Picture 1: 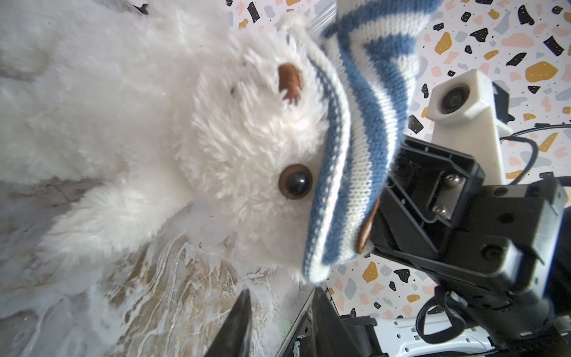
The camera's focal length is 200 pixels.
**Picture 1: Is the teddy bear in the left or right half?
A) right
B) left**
B

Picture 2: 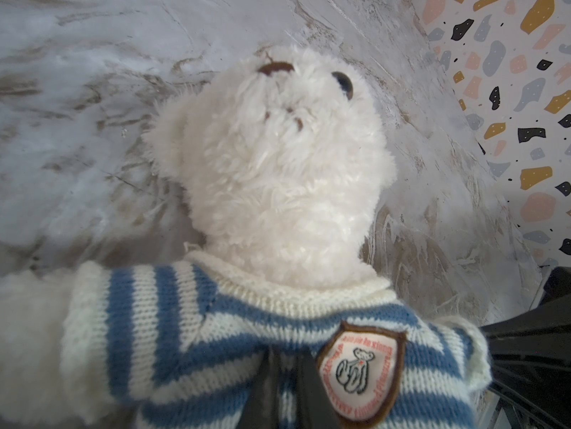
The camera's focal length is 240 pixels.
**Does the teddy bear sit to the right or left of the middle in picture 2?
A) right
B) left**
B

